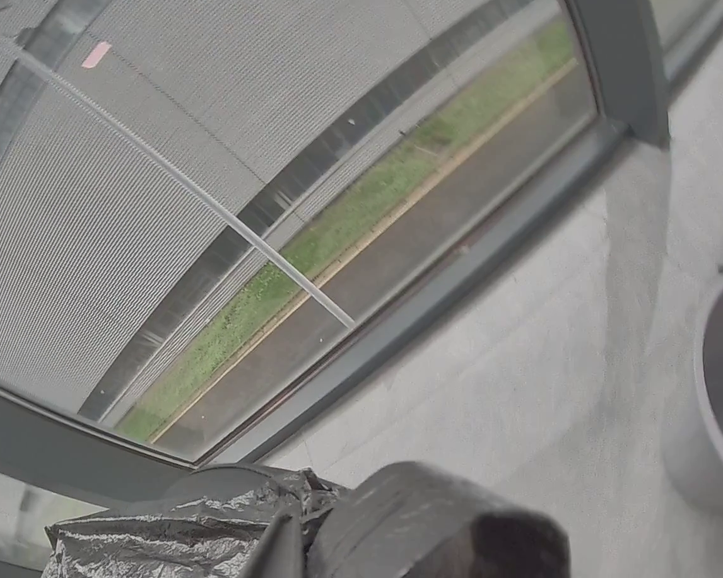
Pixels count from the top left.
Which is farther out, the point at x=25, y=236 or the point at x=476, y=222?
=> point at x=476, y=222
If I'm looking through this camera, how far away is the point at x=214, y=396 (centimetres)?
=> 59.3
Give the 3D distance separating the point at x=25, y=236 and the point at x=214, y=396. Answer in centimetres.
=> 44.9
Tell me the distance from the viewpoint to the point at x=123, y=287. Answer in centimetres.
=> 41.9
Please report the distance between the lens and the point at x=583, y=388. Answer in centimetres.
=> 45.6
